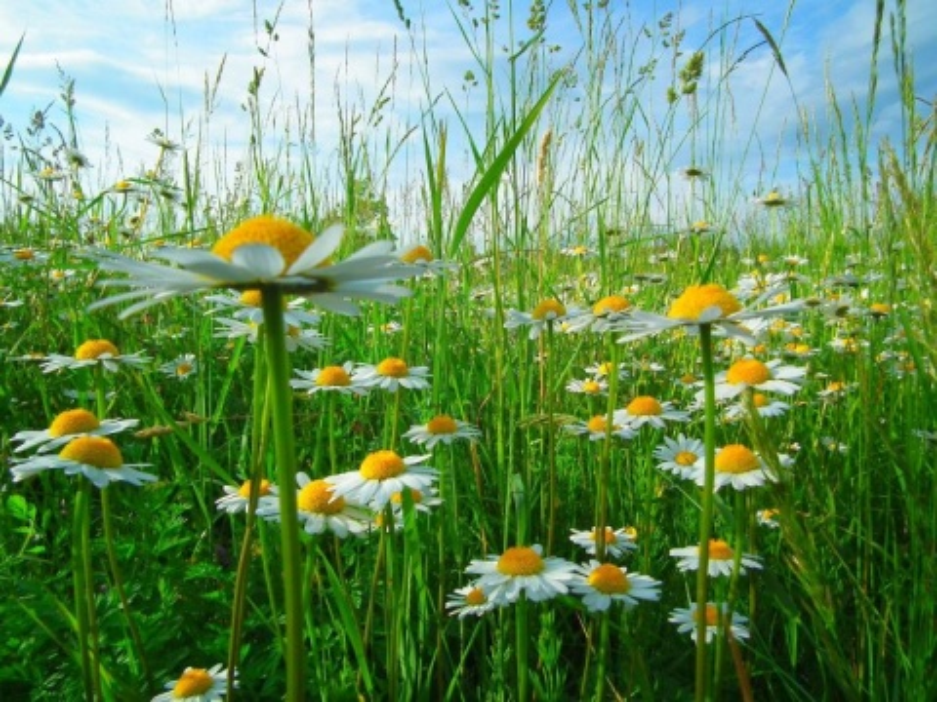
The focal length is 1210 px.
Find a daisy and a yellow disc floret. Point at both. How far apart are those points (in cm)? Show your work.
Daisy: pixel (262, 266), depth ≈ 16.7 cm
Yellow disc floret: pixel (266, 236), depth ≈ 19.0 cm
Difference in the image plane ≈ 0.7 cm
Depth difference = 19.0 - 16.7 = 2.3 cm
Distance = √(difference in the image plane² + depth difference²) = √(0.7² + 2.3²) = 2.4 cm
